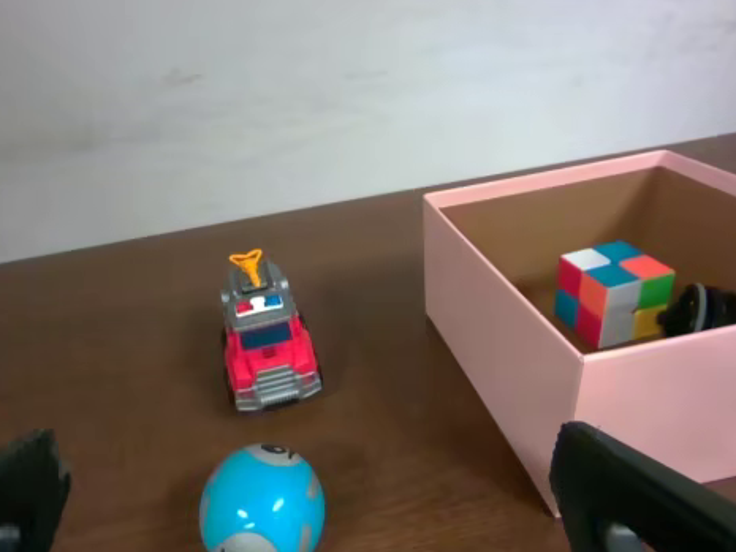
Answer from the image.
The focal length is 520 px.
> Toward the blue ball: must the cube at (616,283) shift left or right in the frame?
Left.
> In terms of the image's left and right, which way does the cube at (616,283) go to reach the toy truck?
Left.
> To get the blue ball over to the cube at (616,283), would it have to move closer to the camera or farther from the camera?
Farther.
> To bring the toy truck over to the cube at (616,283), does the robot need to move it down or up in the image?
Up.
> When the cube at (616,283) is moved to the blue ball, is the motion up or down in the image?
Down.
